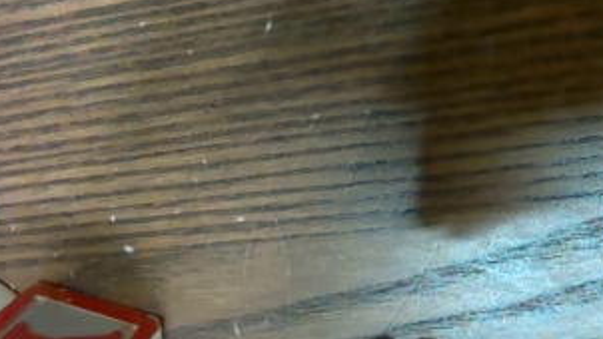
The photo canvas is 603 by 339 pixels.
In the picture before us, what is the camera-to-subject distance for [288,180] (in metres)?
0.117

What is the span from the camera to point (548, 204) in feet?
0.339

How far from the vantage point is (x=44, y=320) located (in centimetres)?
13.7

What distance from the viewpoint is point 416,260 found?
0.116 metres

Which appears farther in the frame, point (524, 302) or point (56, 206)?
point (56, 206)

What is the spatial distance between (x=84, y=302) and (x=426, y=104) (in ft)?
0.276

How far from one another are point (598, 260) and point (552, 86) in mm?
32

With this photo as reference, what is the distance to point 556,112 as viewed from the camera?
9.6 centimetres

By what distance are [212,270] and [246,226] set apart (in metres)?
0.013

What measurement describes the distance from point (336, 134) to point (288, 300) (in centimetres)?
3.7

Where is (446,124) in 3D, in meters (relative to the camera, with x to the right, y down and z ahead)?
(0.024, -0.007, 0.103)

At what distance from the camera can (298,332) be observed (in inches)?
5.17

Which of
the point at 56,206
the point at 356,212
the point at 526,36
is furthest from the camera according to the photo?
the point at 56,206

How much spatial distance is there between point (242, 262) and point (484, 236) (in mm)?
47

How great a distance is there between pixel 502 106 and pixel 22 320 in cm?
10.1

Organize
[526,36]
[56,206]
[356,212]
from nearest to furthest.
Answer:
[526,36], [356,212], [56,206]

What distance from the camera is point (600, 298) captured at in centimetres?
10.7

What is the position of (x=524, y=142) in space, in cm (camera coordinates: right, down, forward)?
(3.6, -0.4, 10.0)

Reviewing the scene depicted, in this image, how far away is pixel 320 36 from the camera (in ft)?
0.340

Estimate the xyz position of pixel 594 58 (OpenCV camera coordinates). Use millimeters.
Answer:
(44, -17, 91)

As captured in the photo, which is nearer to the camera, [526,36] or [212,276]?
[526,36]

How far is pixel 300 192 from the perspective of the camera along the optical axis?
4.62 inches
